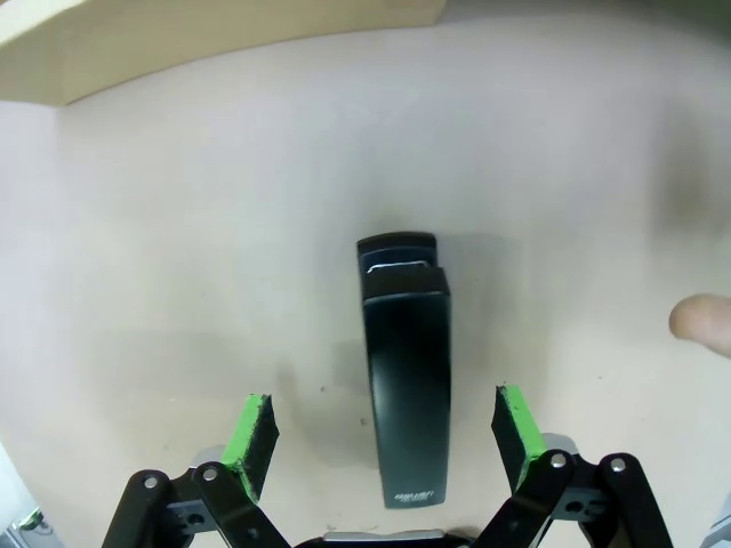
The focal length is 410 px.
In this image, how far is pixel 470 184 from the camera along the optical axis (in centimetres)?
16.4

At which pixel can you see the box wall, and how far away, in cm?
(230, 23), 11.8 cm

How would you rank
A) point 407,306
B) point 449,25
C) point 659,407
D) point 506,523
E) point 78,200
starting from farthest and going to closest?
point 659,407 → point 78,200 → point 449,25 → point 407,306 → point 506,523

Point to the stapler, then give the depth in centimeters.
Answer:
[406,365], 13.2 centimeters

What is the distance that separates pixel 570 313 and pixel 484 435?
0.246 feet

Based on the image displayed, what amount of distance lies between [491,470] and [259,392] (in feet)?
0.428

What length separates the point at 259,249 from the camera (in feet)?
0.565

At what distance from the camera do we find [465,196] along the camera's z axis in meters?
0.166

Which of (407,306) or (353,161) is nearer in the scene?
(407,306)

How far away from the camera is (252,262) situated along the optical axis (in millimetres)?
174

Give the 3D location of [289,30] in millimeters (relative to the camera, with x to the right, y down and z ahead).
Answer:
(-29, -97, 136)

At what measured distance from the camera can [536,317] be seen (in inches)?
7.06

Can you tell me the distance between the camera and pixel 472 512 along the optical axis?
21.1 cm

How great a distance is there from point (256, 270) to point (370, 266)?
0.051 metres

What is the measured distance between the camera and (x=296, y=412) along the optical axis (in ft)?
0.633

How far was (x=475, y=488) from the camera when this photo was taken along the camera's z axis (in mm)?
206

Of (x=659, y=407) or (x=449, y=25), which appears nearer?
(x=449, y=25)

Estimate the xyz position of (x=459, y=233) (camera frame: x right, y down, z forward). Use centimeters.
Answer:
(4.0, -2.1, 17.0)

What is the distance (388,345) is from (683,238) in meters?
0.167
